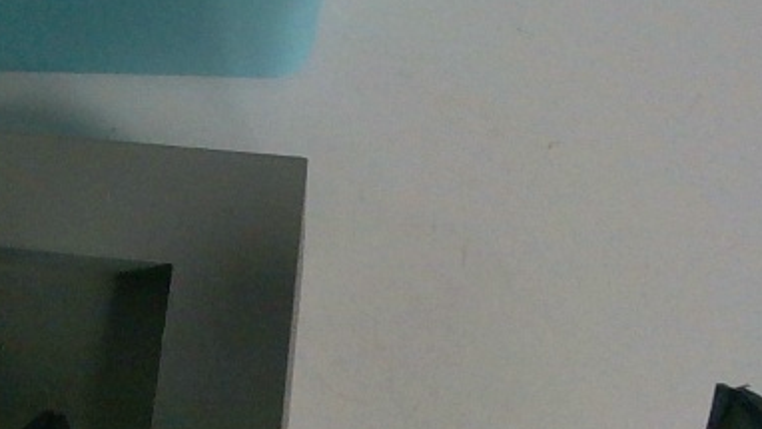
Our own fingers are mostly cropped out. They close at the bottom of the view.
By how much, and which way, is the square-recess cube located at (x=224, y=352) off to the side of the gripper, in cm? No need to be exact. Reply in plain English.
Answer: Relative to the jaws, the side-to-side position of the square-recess cube located at (x=224, y=352) is 2 cm left.
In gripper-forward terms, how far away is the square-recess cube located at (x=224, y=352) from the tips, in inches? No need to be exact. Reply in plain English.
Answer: In the gripper's forward direction, the gap from the tips to the square-recess cube located at (x=224, y=352) measures 1 in.
